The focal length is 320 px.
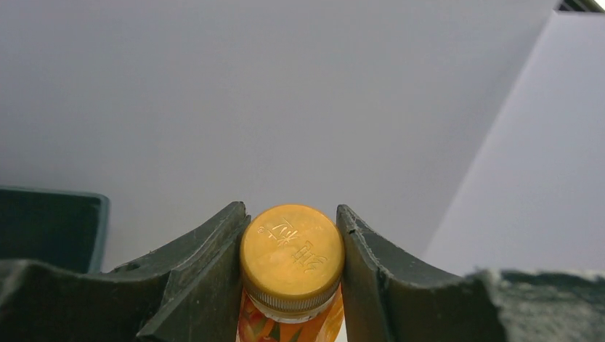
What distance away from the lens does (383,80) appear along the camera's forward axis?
648 mm

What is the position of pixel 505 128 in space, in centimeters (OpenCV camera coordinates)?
(54.0, -11.4, 83.0)

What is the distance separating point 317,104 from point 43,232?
0.49m

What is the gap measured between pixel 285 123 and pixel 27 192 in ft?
1.34

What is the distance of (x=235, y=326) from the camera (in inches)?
4.60

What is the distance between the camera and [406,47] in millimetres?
633

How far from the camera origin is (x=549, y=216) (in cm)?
72.0

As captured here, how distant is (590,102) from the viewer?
67.8 centimetres

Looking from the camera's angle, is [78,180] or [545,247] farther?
[545,247]

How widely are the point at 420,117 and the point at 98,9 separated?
25.37 inches

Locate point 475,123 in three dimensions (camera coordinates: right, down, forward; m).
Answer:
(0.457, -0.125, 0.826)

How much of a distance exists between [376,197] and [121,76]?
60.6 cm

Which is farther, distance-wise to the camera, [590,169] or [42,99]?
[590,169]

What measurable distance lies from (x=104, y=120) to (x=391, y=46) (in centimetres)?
52.7

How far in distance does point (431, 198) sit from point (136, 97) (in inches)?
30.63

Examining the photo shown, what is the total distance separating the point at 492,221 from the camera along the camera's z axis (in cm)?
83.2

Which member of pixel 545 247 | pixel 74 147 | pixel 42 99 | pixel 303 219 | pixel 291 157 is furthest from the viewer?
pixel 545 247

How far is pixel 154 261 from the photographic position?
7.7 centimetres

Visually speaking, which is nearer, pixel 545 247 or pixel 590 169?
pixel 590 169

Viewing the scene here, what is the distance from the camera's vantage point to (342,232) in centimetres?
11.4

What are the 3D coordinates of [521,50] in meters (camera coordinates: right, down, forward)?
(0.540, -0.297, 0.769)

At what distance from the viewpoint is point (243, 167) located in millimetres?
615

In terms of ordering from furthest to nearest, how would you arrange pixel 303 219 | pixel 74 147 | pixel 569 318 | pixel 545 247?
1. pixel 545 247
2. pixel 74 147
3. pixel 303 219
4. pixel 569 318
